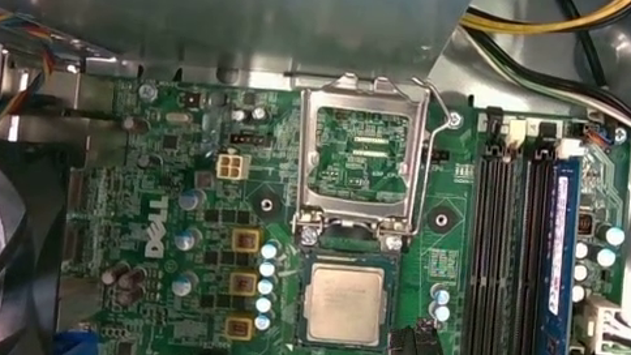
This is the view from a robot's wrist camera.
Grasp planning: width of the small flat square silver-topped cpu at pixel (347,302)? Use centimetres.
I'd put it at 3.4 cm.
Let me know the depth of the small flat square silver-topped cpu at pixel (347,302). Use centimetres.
Estimated at 21.7 cm.
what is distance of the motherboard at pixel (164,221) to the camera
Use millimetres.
It's roughly 222 mm from the lens.
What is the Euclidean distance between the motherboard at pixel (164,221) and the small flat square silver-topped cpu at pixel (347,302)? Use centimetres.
Around 8.6 cm, point to point.
